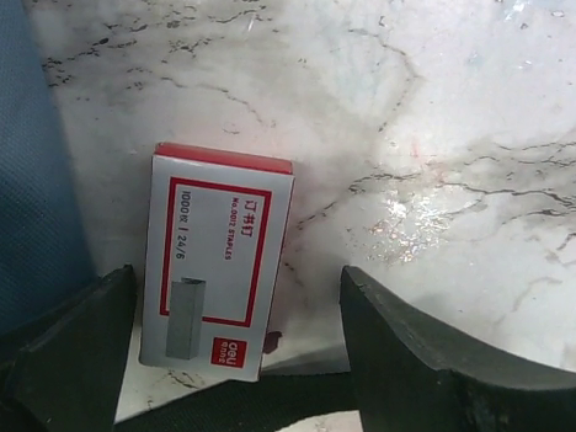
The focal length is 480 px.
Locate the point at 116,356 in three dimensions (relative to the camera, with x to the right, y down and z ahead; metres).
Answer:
(-0.046, 0.037, 0.125)

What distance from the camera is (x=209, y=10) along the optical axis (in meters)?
0.124

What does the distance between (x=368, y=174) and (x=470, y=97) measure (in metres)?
0.034

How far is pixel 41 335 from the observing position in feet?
0.295

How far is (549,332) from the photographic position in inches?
6.37

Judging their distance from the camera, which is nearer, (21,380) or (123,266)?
(21,380)

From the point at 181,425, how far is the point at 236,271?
0.076m

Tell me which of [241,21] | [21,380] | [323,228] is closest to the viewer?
[21,380]

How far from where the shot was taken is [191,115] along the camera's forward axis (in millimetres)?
134

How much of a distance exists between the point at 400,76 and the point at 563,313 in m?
0.094

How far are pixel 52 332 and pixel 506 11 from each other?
131mm

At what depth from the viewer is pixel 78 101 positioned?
0.131 metres

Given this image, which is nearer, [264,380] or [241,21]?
[241,21]

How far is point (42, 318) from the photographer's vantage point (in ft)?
0.328

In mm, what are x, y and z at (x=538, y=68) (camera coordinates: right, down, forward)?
(66, -39, 131)

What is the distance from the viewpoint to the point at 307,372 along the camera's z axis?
0.166 metres

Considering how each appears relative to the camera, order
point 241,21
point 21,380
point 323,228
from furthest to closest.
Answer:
point 323,228, point 241,21, point 21,380

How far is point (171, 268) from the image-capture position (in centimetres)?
13.5

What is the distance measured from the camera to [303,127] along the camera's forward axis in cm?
13.6

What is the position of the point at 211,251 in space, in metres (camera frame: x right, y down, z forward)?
(-0.021, 0.010, 0.133)

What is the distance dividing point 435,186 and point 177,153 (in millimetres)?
74

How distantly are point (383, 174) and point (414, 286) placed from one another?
0.039m
